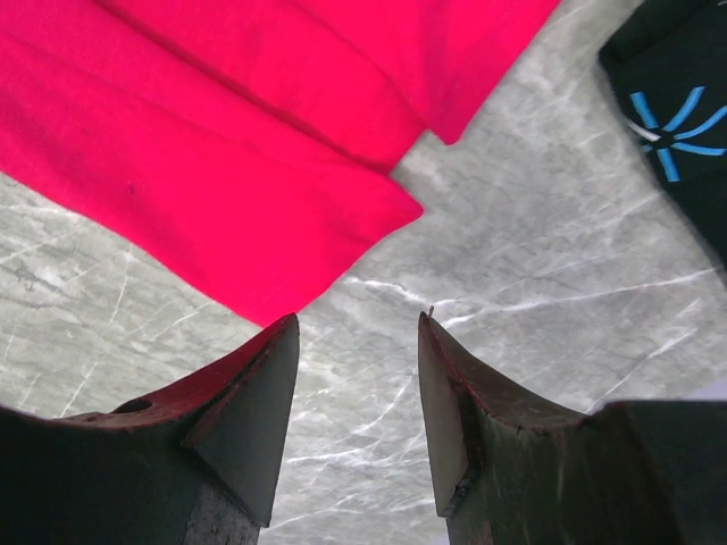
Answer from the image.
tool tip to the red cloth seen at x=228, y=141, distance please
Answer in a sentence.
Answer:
The straight-line distance between the gripper tips and the red cloth seen at x=228, y=141 is 0.102 m.
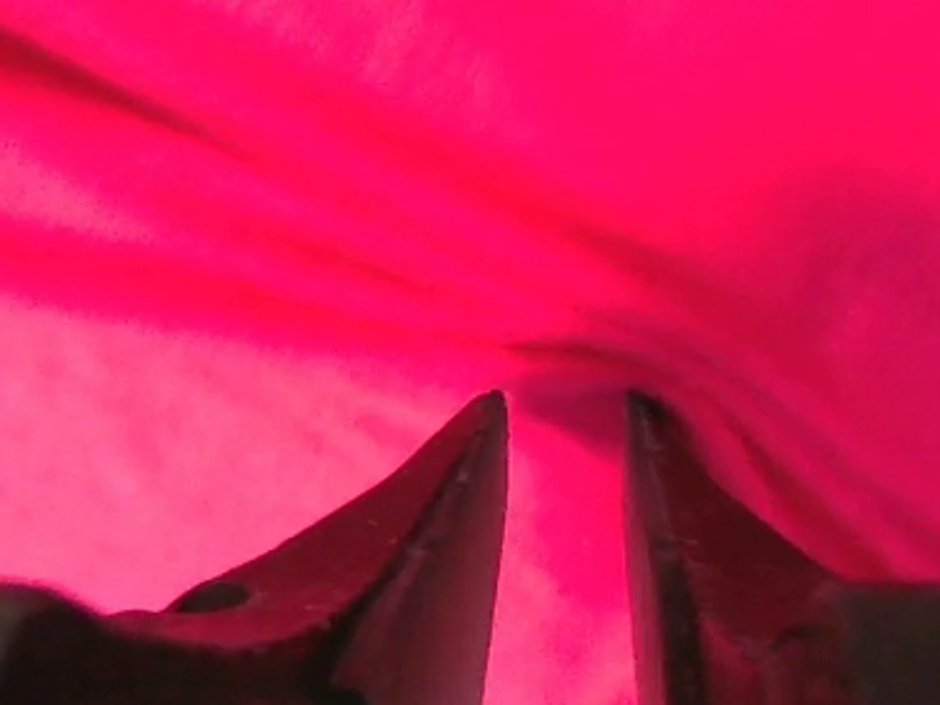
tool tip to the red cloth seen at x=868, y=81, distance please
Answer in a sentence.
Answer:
The straight-line distance between the gripper tips and the red cloth seen at x=868, y=81 is 0.067 m.
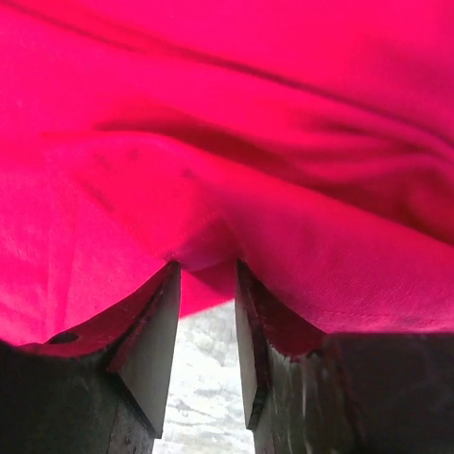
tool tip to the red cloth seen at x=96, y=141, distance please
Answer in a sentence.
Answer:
The straight-line distance between the gripper tips and the red cloth seen at x=96, y=141 is 0.064 m.
